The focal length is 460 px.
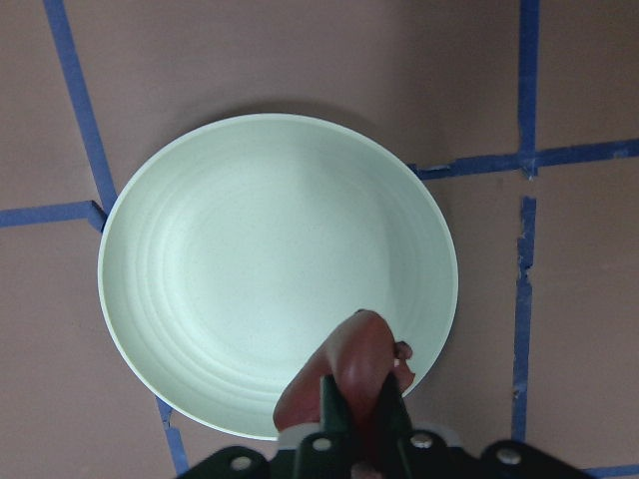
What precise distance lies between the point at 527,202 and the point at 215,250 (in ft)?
0.602

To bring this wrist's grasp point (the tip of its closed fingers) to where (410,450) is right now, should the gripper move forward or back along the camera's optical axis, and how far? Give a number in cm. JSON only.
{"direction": "back", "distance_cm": 5.0}

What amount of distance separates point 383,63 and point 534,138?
0.093 metres

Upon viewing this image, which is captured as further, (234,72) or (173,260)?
(173,260)

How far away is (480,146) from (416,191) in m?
0.051

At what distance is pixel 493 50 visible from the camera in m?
0.241

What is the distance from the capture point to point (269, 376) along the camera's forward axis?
29.7 cm

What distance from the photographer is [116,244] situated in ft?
0.816

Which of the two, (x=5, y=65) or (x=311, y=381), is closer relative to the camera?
(x=311, y=381)

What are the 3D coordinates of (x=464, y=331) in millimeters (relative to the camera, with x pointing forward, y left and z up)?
(295, -91, -58)

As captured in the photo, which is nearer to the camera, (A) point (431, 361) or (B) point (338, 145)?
(B) point (338, 145)

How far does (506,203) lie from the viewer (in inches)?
10.54

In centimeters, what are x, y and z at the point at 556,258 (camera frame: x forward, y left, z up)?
(27.9, -14.2, -1.1)

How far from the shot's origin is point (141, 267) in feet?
0.871

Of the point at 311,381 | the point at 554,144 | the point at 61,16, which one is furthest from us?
the point at 554,144

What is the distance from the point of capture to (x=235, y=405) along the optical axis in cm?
29.5

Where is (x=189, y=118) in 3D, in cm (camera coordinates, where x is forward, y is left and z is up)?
(25.1, 7.2, 6.7)

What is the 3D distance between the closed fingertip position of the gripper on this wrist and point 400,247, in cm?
12.3

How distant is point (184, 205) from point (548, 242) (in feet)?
0.701

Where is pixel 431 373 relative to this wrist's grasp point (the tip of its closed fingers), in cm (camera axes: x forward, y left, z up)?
(14.5, -6.0, -3.0)

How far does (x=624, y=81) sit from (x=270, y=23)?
0.624 feet

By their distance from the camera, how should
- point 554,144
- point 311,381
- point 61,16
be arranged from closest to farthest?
1. point 311,381
2. point 61,16
3. point 554,144

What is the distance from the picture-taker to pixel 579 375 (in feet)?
1.007

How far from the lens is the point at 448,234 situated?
24.4 centimetres

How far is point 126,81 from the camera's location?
0.802ft

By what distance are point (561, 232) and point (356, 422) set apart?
0.663ft

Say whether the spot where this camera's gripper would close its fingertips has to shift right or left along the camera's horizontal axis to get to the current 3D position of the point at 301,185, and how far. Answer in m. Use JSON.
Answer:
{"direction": "left", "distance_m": 0.024}
